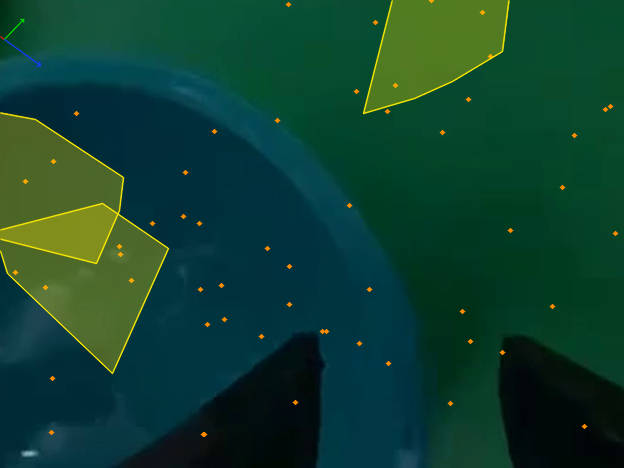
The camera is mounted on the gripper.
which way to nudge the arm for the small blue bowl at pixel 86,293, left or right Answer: left
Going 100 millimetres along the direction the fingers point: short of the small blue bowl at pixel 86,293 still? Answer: no
